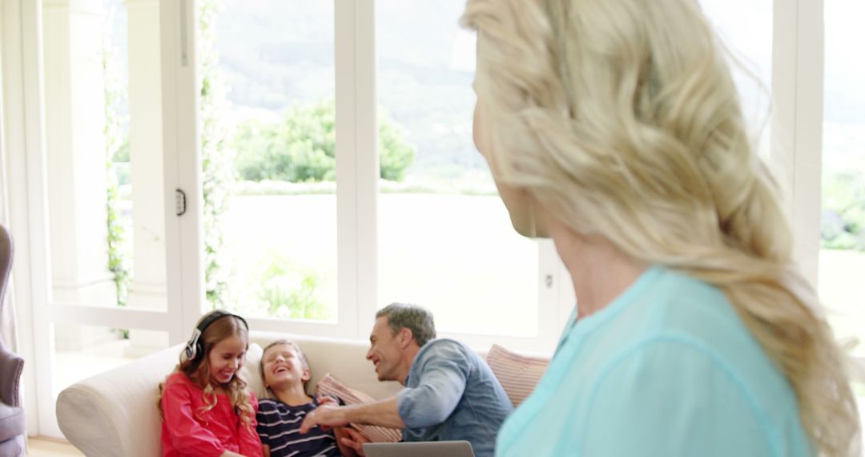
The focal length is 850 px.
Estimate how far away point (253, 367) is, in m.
3.135
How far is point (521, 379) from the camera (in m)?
2.848
